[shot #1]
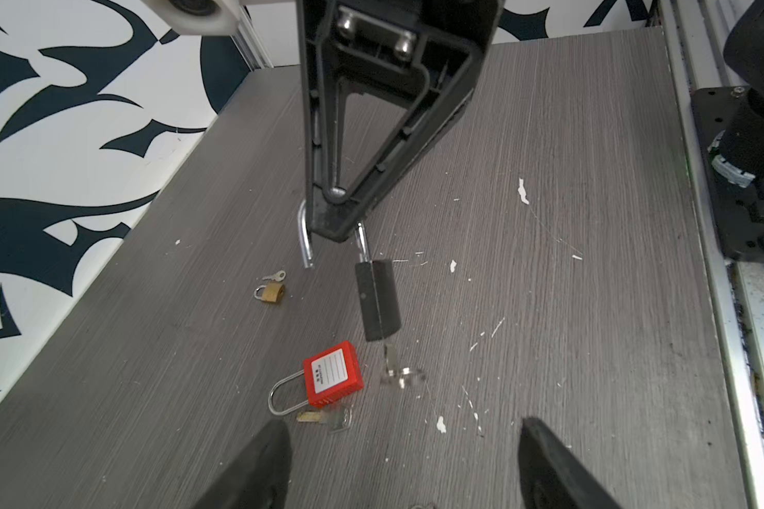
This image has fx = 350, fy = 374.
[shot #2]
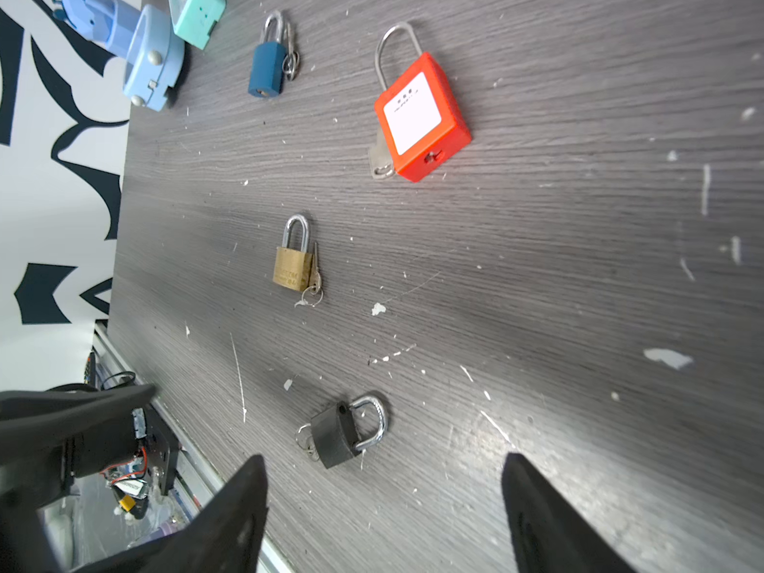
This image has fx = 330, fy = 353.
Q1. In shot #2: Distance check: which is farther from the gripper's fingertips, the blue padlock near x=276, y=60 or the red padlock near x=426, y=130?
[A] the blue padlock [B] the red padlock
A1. A

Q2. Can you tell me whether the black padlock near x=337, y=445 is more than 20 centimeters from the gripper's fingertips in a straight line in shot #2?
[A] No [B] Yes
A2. A

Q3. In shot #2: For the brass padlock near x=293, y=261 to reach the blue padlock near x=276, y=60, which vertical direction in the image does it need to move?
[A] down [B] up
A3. B

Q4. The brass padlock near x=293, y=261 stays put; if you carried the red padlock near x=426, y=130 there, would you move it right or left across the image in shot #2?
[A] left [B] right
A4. A

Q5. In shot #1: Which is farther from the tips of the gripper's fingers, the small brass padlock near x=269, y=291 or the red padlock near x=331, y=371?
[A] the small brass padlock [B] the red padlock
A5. A

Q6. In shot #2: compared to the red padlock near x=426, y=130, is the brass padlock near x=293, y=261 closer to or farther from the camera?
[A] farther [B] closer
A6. A

